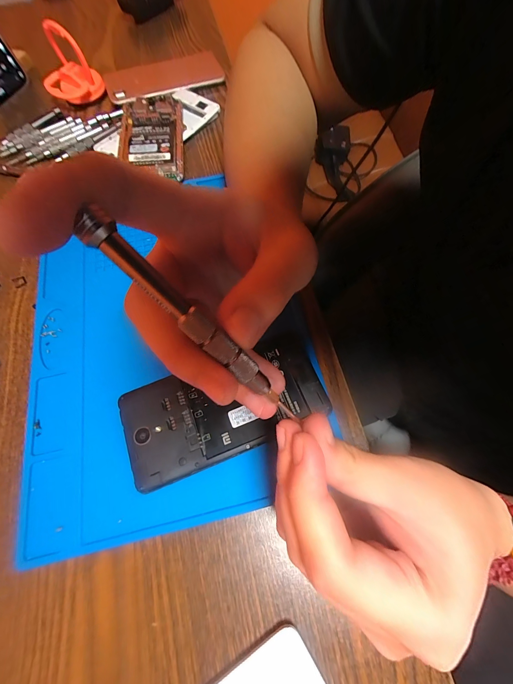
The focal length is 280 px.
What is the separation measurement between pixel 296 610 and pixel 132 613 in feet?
0.330

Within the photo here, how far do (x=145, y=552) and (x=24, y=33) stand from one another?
1.002 meters

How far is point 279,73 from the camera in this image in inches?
9.50

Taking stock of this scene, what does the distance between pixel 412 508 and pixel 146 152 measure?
0.388 metres

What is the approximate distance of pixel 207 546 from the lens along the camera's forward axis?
18.3 cm

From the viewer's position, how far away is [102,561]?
18.4cm

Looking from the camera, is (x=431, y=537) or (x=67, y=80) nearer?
(x=431, y=537)

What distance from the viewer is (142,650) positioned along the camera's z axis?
0.166 metres

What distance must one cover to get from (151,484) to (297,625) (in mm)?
122

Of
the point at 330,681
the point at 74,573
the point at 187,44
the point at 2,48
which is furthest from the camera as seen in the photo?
the point at 187,44

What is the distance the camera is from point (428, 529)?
4.59 inches

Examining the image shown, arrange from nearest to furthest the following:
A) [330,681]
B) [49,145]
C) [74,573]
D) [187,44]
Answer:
[330,681] → [74,573] → [49,145] → [187,44]

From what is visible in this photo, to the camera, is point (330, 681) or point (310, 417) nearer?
point (310, 417)

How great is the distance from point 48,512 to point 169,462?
0.089 m

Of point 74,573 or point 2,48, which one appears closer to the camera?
point 74,573

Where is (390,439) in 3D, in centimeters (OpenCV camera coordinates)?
(25.4, 18.5, 53.3)

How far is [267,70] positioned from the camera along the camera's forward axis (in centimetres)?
24.4

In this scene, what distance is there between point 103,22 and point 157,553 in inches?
30.72

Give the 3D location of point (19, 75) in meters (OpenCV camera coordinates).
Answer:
(-0.323, -0.363, 0.381)

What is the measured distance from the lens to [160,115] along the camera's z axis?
33.2 cm

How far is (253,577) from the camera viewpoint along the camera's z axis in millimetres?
177

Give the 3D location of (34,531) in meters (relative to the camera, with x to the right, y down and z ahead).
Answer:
(-0.150, 0.127, 0.189)

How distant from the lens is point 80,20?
48.5 centimetres
